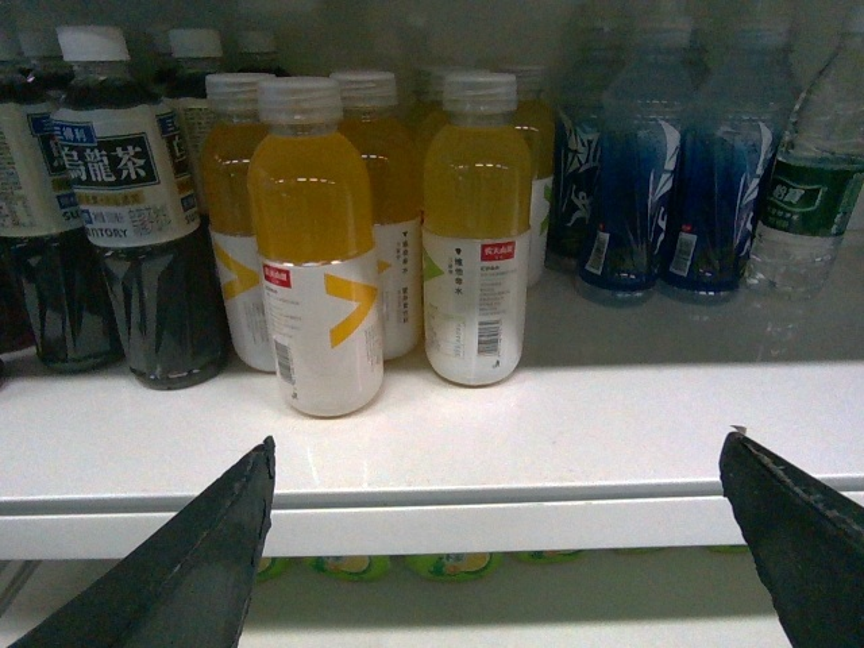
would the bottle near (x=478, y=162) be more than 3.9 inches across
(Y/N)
N.
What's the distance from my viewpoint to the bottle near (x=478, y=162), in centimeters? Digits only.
29.3
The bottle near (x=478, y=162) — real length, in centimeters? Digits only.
18.5
